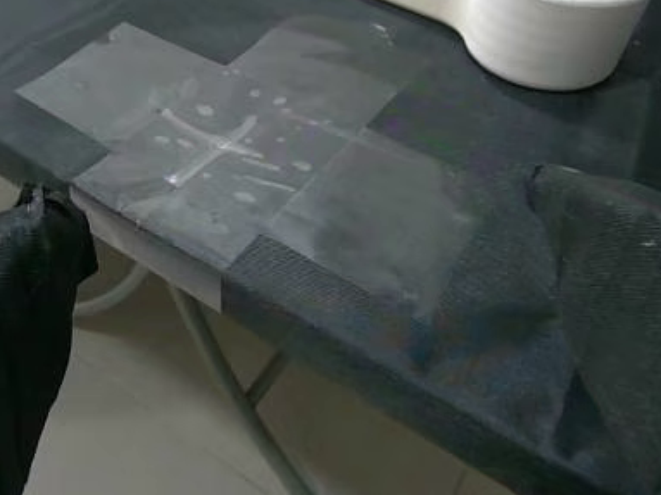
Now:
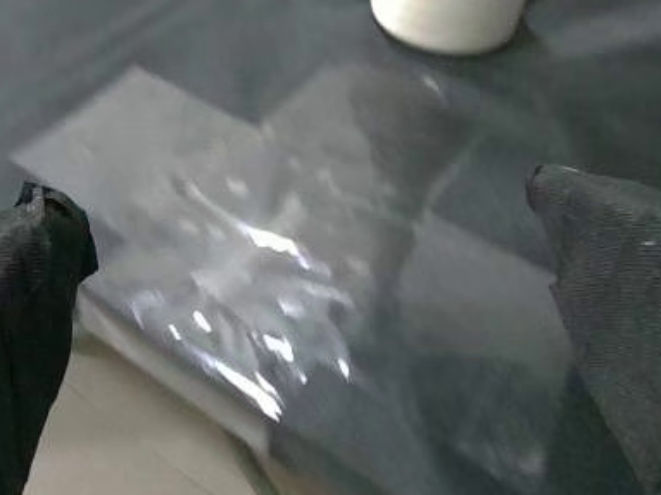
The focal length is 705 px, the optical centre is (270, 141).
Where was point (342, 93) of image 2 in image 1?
[304, 35]
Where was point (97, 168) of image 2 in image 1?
[89, 97]
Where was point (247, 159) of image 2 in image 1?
[218, 87]
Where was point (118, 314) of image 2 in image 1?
[104, 209]
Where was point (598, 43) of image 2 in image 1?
out of view
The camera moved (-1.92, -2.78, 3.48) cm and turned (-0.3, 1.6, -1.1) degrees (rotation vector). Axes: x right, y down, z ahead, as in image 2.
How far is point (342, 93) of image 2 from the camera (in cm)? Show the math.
Match in image 1: (304, 35)
Lens distortion: small
Without the rotation = (304, 35) rotated by (0.3, -1.6, 1.1) degrees = (286, 32)
Parallax in y = 32 - 93 = -61 px
Pixels from centre = 32 - 141 = -109 px
Depth = (focal length * move down - pixels from centre * move ahead) / parallax = (705 * (-2.78) - (-109) * 3.48) / (-61) = (-1959.9 - (-379.32)) / (-61) = -1580.58 / (-61) = 25.9 cm
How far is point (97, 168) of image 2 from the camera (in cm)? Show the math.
Match in image 1: (89, 97)
Lens distortion: small
Without the rotation = (89, 97) rotated by (0.3, -1.6, 1.1) degrees = (69, 89)
Parallax in y = 89 - 168 = -79 px
Pixels from centre = 89 - 141 = -52 px
Depth = (focal length * move down - pixels from centre * move ahead) / parallax = (705 * (-2.78) - (-52) * 3.48) / (-79) = (-1959.9 - (-180.96)) / (-79) = -1778.94 / (-79) = 22.5 cm
